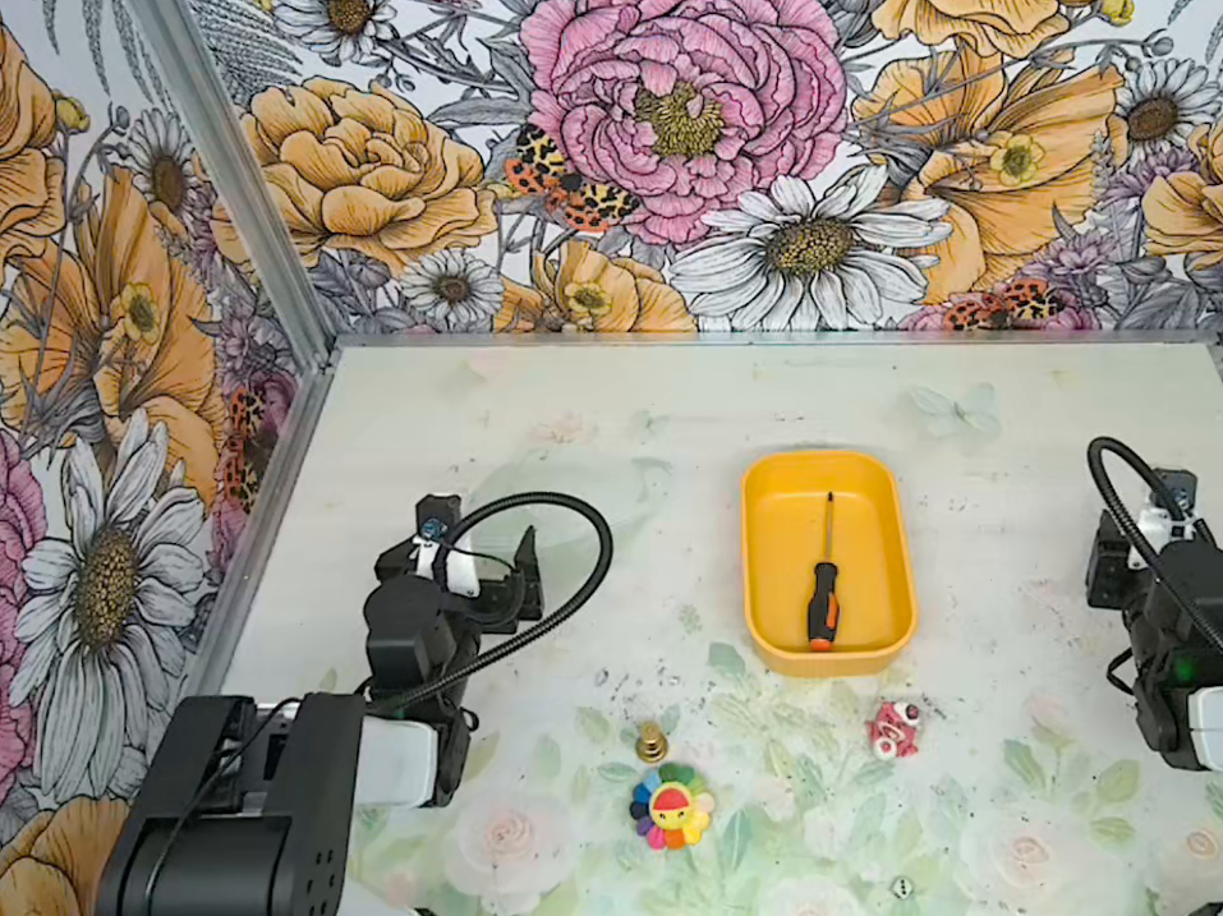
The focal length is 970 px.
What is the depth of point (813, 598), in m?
0.987
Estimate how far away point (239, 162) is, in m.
1.041
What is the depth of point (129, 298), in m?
0.899
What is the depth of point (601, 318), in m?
1.267
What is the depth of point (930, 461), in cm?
112.1
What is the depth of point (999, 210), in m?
1.134
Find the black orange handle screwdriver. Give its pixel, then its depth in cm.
(826, 620), 95.1 cm
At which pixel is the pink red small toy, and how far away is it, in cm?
(892, 728), 86.4 cm
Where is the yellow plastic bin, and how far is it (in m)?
(803, 506), 1.082 m
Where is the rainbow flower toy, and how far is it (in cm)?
(671, 804), 85.1 cm
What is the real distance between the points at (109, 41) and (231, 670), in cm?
59.4
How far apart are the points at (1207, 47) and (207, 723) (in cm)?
103.8
